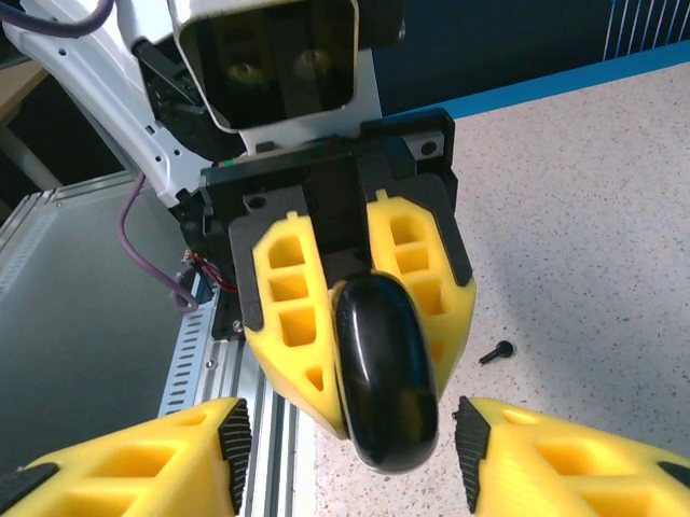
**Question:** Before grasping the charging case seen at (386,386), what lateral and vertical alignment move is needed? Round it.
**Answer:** 1cm to the right and 1cm up, roughly.

